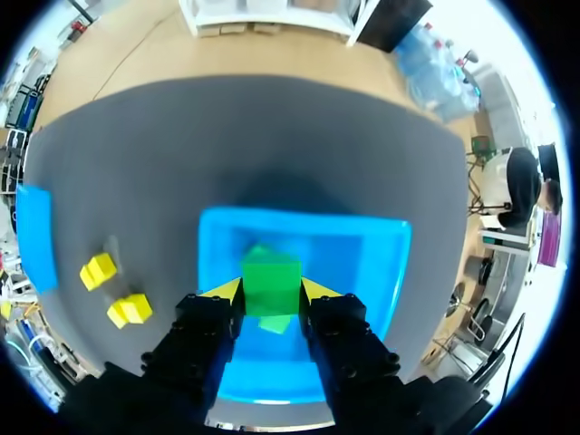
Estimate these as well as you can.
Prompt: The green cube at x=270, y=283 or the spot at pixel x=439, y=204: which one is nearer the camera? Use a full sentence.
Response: In the depth comparison of the green cube at x=270, y=283 and the spot at pixel x=439, y=204, the closer one is the green cube at x=270, y=283.

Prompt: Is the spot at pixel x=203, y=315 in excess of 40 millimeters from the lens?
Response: yes

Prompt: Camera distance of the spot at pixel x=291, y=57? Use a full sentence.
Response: The distance from the camera to the spot at pixel x=291, y=57 is 189 millimeters.

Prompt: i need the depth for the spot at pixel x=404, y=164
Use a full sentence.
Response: The distance from the camera to the spot at pixel x=404, y=164 is 204 millimeters.

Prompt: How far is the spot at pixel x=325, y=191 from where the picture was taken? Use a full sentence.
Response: Seen from the camera, the spot at pixel x=325, y=191 lies at a depth of 200 millimeters.

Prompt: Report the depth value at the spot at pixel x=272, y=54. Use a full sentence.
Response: Looking through the camera, the spot at pixel x=272, y=54 is about 187 millimeters away.

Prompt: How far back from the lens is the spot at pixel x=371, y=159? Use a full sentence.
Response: Looking through the camera, the spot at pixel x=371, y=159 is about 201 millimeters away.

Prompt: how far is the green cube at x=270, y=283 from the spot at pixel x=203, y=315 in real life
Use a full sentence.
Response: The direct distance between the spot at pixel x=203, y=315 and the green cube at x=270, y=283 works out to 40 millimeters.

